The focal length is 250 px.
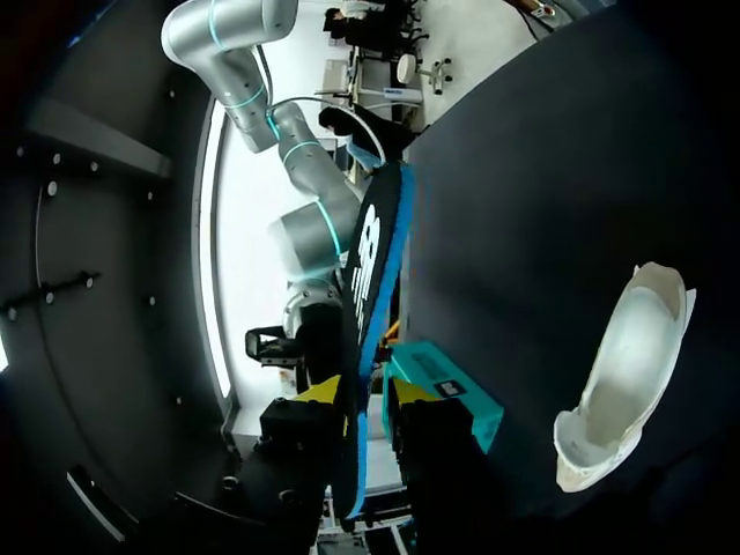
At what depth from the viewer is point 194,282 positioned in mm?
2449

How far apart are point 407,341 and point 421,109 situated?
2682mm

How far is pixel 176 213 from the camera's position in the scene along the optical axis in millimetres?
2311

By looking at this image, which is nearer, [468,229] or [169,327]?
[468,229]

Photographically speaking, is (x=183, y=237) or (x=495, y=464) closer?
(x=495, y=464)

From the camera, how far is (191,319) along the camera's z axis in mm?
2580

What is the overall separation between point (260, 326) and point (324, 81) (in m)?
3.595

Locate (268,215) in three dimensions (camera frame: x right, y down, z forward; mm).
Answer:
(-1258, -860, 2834)

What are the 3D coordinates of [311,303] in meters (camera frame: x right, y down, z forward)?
(-0.072, 0.025, 0.305)

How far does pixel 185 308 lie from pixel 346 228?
322.1 centimetres

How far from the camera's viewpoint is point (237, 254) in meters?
2.856

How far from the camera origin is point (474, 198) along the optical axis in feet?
1.535

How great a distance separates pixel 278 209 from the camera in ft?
9.308

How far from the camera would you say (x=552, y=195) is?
0.266 meters

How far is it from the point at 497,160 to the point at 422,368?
1.581 feet

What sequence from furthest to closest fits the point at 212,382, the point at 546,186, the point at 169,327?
the point at 212,382 → the point at 169,327 → the point at 546,186

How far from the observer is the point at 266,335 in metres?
2.322

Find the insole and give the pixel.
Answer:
(368, 279)
